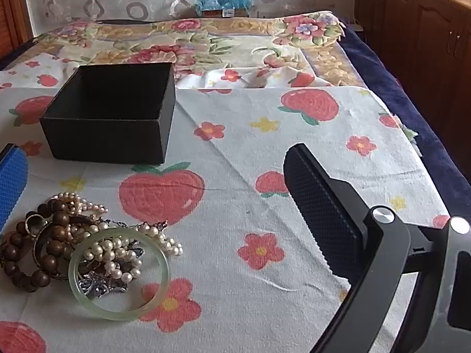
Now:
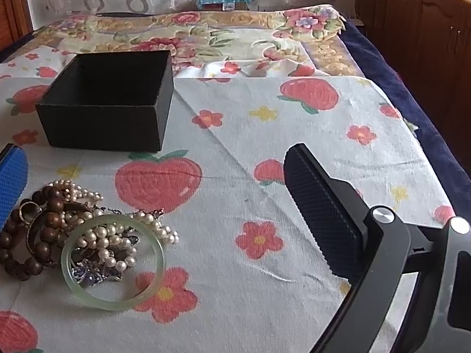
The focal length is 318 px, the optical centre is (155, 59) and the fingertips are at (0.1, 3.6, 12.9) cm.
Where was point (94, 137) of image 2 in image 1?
[98, 150]
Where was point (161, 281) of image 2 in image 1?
[165, 292]
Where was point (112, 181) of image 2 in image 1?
[116, 194]
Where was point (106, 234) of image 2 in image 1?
[112, 246]
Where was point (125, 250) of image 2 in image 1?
[130, 262]
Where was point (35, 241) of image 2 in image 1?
[42, 253]
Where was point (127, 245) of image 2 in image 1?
[133, 257]
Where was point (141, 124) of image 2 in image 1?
[144, 137]
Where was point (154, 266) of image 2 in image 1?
[158, 277]
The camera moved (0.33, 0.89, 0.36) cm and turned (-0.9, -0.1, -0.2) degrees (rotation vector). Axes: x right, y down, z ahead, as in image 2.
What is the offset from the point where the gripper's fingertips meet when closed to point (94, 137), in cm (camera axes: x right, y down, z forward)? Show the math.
Same point in image 1: (98, 150)
Lens distortion: small
Corrected for the turn = (98, 150) rotated by (0.9, 0.1, 0.2) degrees = (99, 144)
Shift in y = 144 - 137 = 7 px, too small to triangulate
Estimated depth: about 31.3 cm
Right of the camera: about -6.3 cm
Down from the camera: about 8.0 cm
From the fingertips = (right, down, depth) - fingertips = (-6.3, 8.0, 31.3) - (0.1, 3.6, 12.9) = (-6.4, 4.4, 18.4) cm
Between the fingers? no
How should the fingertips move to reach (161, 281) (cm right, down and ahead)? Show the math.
Same point in image 1: (165, 292)
Lens distortion: too large to triangulate
Estimated depth: about 17.5 cm
Right of the camera: about 0.3 cm
Down from the camera: about 14.9 cm
From the fingertips = (right, down, depth) - fingertips = (0.3, 14.9, 17.5) - (0.1, 3.6, 12.9) = (0.2, 11.3, 4.6) cm
Between the fingers? no
